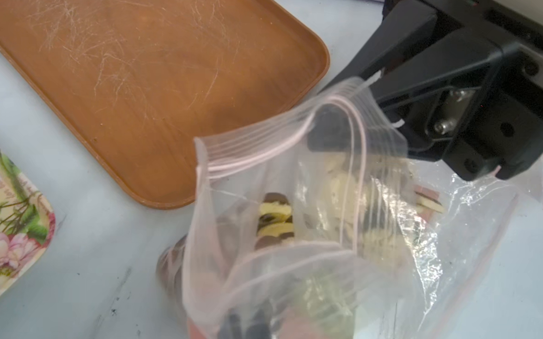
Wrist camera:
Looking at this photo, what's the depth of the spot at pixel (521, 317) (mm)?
It's roughly 246 millimeters from the lens.
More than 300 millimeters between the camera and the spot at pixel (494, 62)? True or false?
false
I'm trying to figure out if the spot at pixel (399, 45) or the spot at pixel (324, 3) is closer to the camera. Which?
The spot at pixel (399, 45) is the nearer one.
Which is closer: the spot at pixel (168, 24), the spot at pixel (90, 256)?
The nearer one is the spot at pixel (90, 256).
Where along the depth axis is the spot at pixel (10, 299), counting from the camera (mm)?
Maybe 163 millimeters.
